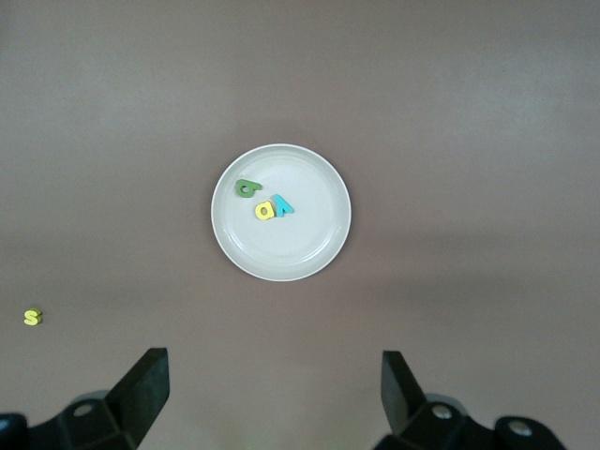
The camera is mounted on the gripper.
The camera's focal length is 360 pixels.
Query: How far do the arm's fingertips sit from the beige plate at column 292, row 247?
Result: The distance from the fingertips to the beige plate at column 292, row 247 is 38.3 centimetres.
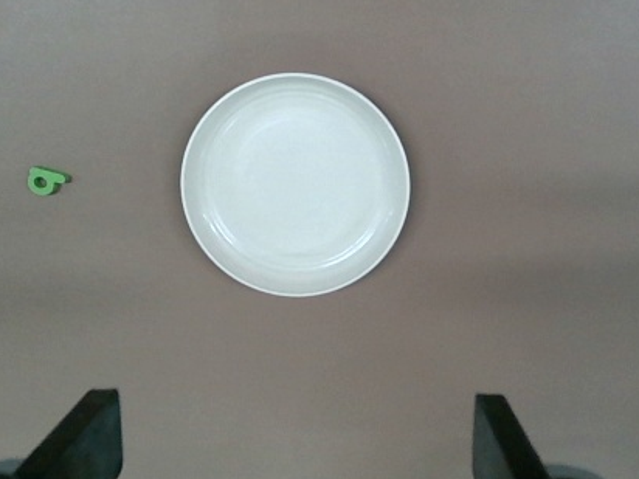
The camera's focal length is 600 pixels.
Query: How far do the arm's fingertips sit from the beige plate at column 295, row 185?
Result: The distance from the fingertips to the beige plate at column 295, row 185 is 38.3 centimetres.
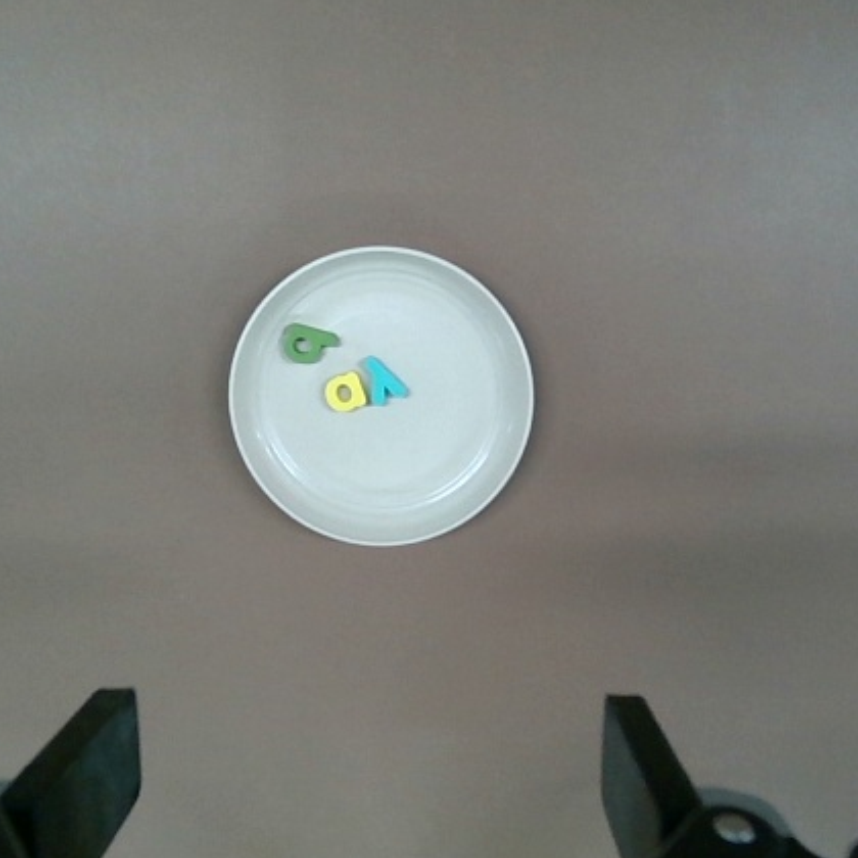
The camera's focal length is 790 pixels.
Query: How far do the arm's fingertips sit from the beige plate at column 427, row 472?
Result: The distance from the fingertips to the beige plate at column 427, row 472 is 38.3 centimetres.
